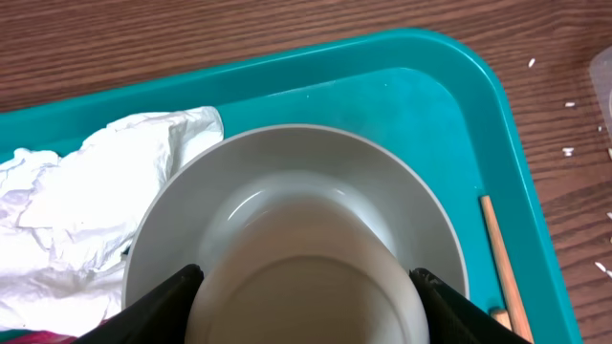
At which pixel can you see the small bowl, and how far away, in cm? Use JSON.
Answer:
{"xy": [297, 158], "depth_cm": 12.6}

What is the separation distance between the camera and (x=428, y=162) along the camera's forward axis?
0.162 m

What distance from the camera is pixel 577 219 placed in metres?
0.163

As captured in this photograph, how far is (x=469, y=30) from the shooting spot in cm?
17.4

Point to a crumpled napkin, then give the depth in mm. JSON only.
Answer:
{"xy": [87, 210], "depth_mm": 132}

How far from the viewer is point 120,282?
13.0 centimetres

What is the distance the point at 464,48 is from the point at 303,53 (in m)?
0.080

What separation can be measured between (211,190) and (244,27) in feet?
0.334

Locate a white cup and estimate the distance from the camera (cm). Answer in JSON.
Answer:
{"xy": [306, 278], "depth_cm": 6.9}

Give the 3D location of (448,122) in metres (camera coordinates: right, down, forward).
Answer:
(0.075, -0.026, 0.164)

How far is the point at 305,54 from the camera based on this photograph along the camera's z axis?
15.4 centimetres

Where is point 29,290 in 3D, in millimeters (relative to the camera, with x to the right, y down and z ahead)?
(-109, 46, 121)

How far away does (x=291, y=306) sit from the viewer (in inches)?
2.67

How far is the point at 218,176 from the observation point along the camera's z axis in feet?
0.403

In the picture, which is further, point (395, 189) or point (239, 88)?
point (239, 88)

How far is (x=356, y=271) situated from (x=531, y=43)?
0.182m

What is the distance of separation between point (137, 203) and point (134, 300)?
1.64 inches

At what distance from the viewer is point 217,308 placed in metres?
0.068

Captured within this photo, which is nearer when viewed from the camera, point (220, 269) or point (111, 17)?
point (220, 269)

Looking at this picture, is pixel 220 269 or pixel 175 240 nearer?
pixel 220 269
